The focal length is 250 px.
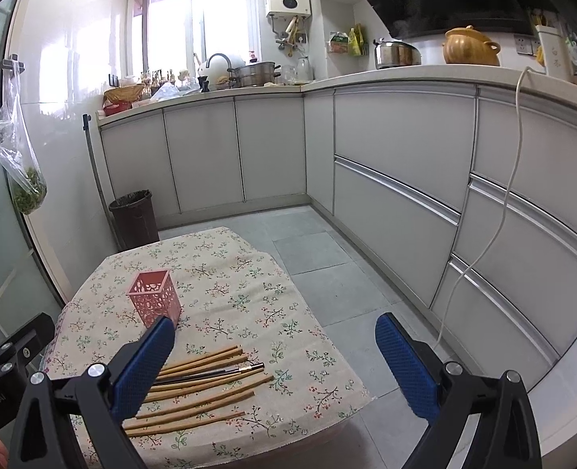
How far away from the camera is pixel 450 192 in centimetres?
54.3

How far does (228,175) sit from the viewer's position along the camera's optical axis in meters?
1.422

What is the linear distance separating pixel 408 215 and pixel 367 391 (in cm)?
57.3

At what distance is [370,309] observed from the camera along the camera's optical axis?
82.3cm

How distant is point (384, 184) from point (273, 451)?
83.5 cm

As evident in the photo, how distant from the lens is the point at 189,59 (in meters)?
1.523

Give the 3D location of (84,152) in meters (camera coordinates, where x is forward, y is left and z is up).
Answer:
(0.857, 0.997, 0.429)

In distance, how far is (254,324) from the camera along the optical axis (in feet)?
1.477

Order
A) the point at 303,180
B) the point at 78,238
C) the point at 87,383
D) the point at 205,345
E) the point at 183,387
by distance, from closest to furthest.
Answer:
the point at 87,383
the point at 183,387
the point at 205,345
the point at 78,238
the point at 303,180

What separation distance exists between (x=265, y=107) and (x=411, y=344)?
1457 mm

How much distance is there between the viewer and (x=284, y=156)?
1.469 metres

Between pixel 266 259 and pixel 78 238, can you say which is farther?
pixel 78 238

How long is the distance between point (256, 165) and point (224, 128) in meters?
0.301

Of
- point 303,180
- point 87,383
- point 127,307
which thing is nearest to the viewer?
point 87,383

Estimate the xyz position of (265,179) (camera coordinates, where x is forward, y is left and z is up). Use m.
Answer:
(1.507, 0.140, 0.342)

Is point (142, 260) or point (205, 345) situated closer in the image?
point (205, 345)

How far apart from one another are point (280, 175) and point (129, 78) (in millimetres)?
1445

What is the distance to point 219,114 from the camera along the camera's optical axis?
1243 mm

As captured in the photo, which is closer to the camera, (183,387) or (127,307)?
(183,387)

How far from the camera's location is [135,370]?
65 mm

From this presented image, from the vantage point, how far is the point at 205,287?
55.0cm

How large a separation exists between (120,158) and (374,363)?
1574 millimetres

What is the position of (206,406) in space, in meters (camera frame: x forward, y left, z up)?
(0.289, 0.120, -0.257)
